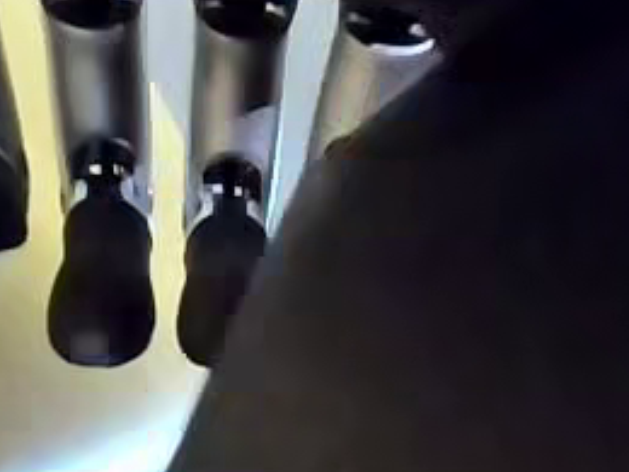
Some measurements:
the spot at (x=238, y=335) depth from viewpoint: 0.076m
depth at the spot at (x=56, y=458): 0.132m
the spot at (x=277, y=357) range from camera: 0.059m
